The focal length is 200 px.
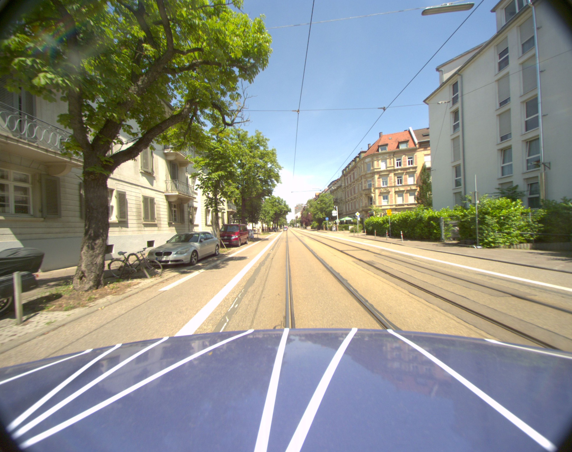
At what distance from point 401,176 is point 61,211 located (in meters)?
45.6

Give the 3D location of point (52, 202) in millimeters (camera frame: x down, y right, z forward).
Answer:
(-1014, -9223, 7888)

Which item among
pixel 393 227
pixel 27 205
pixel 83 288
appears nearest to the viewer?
pixel 83 288

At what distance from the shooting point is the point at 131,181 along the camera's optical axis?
1212 centimetres

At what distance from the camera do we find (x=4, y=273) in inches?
137

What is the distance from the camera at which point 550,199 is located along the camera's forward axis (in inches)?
501

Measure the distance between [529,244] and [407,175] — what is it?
3176 centimetres

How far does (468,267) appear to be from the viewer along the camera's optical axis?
24.9 ft

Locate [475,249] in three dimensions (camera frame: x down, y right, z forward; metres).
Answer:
(1.18, 10.44, 11.14)

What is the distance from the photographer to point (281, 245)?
56.9 ft

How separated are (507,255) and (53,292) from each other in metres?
17.4

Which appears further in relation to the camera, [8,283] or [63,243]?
[63,243]

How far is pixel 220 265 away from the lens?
9415 mm

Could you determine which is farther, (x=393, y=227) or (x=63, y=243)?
(x=393, y=227)

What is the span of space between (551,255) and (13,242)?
2204 centimetres

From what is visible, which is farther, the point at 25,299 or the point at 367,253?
the point at 367,253

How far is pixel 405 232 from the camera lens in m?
18.5

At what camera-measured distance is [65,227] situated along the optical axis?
843 centimetres

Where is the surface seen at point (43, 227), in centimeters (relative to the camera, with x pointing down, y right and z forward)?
(-3, -929, 766)

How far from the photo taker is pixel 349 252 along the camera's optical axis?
11916 mm

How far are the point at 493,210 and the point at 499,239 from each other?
1.59 meters

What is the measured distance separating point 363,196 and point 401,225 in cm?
2600

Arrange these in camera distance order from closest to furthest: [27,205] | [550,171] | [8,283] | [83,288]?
[8,283]
[83,288]
[27,205]
[550,171]
